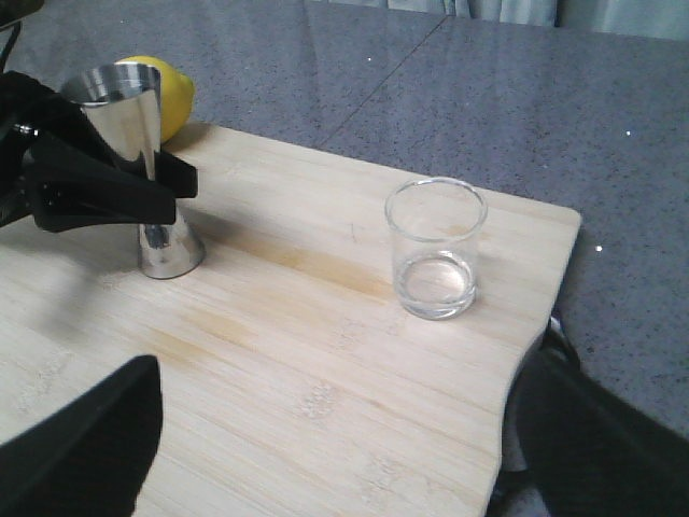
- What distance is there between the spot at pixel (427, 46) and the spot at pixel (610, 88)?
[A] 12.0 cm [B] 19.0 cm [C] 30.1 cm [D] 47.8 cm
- [B] 19.0 cm
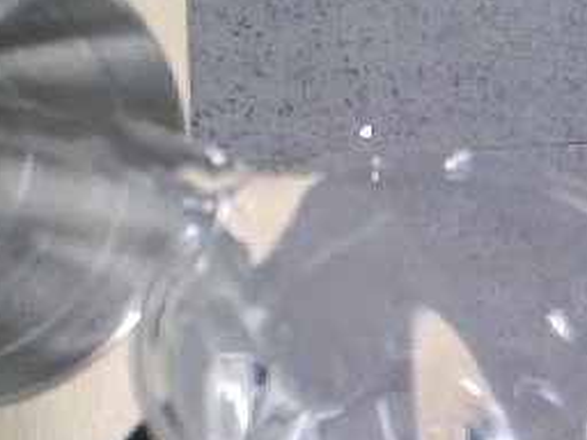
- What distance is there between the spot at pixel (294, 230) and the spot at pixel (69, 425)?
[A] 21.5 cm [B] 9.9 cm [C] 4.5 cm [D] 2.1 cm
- [A] 21.5 cm
